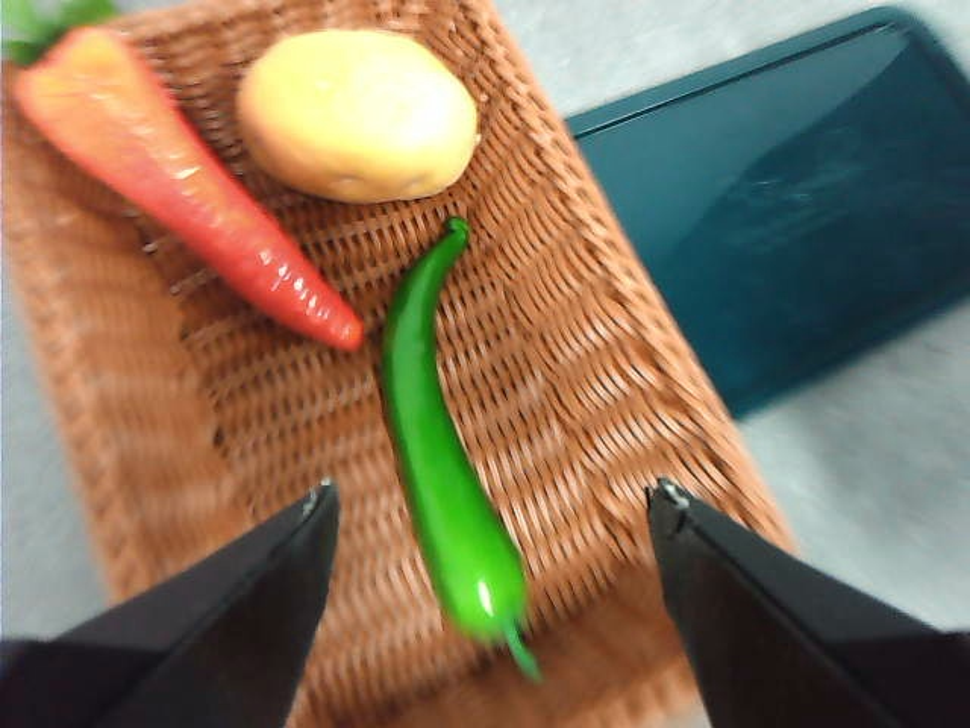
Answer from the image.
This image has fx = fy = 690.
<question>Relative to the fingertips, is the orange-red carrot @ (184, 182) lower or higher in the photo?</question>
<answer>The orange-red carrot @ (184, 182) is higher in the photo.</answer>
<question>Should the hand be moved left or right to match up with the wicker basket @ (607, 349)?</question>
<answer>My answer: right.</answer>
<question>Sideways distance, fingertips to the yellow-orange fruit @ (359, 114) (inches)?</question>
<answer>Something like 1.9 inches left.</answer>
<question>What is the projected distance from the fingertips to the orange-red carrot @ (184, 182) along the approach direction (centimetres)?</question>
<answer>The orange-red carrot @ (184, 182): 12.6 centimetres.</answer>
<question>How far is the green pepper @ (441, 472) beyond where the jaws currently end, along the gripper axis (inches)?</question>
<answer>Estimated 3.7 inches.</answer>
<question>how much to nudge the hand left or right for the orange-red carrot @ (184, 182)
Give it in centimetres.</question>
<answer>Looks like 10.6 centimetres left.</answer>
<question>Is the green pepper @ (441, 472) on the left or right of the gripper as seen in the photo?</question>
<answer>Confirmed: left.</answer>
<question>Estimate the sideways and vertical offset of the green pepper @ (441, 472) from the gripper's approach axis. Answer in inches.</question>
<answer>It's 0.7 inches left and 1.8 inches down.</answer>
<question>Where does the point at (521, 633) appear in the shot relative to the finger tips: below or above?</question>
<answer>In the shot, the point at (521, 633) is below the finger tips.</answer>
